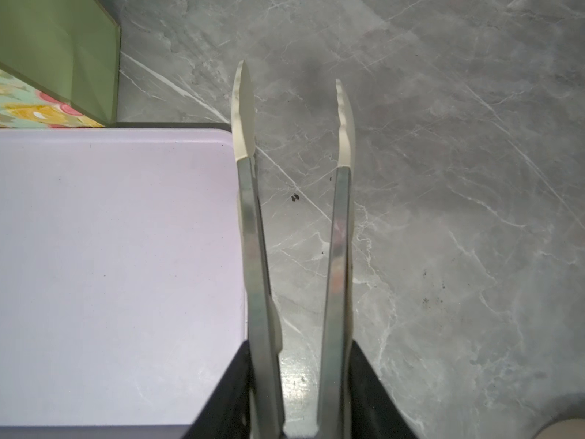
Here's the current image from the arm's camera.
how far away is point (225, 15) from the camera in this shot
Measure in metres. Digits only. 0.263
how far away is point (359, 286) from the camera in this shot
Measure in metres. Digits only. 0.243
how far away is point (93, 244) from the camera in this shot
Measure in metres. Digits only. 0.247
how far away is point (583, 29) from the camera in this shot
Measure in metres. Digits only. 0.256
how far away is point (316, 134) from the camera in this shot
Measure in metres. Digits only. 0.253
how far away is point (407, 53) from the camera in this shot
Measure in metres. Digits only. 0.257
